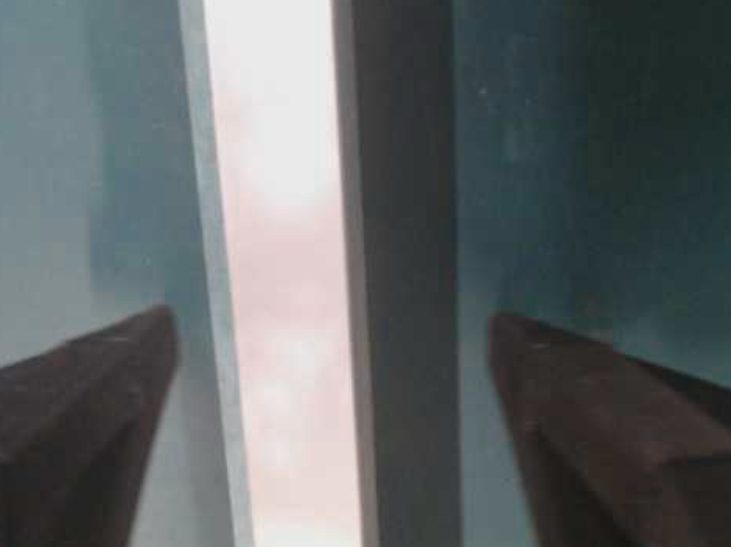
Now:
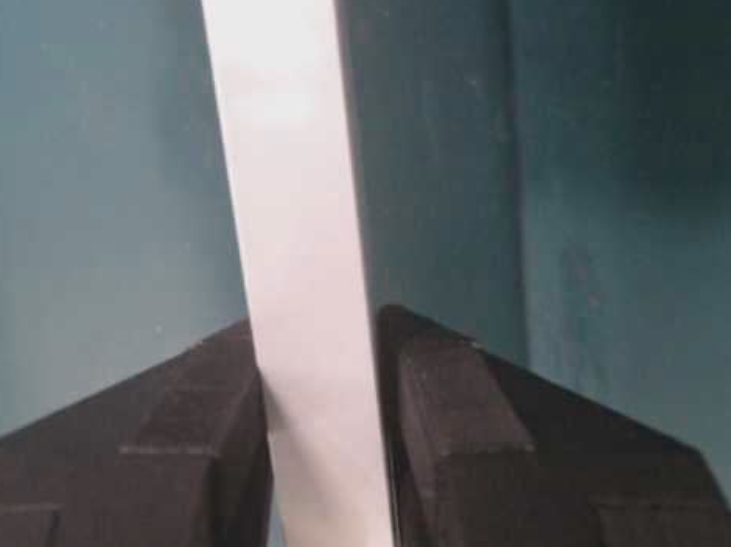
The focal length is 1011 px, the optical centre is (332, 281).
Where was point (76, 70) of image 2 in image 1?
[25, 66]
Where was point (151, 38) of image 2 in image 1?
[115, 32]
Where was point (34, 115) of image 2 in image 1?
out of view
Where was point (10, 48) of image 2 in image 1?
out of view
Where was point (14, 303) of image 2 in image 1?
out of view
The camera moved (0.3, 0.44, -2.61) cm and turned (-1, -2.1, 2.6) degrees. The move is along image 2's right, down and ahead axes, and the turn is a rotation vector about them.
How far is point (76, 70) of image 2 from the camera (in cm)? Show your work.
In image 1: (25, 66)
Lens distortion: small
Corrected for the turn = (25, 66) rotated by (1, 2.1, -2.6) degrees = (54, 63)
Parallax in x = 54 - 76 = -22 px
Pixels from centre = 54 - 332 = -278 px
Depth = (focal length * move right - pixels from centre * move ahead) / parallax = (1011 * 0.3 - (-278) * (-2.61)) / (-22) = (303.3 - 725.58) / (-22) = -422.28 / (-22) = 19.2 cm
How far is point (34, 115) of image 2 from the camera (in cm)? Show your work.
In image 1: out of view, so can't triangulate
Depth by eye ≈ 19.0 cm
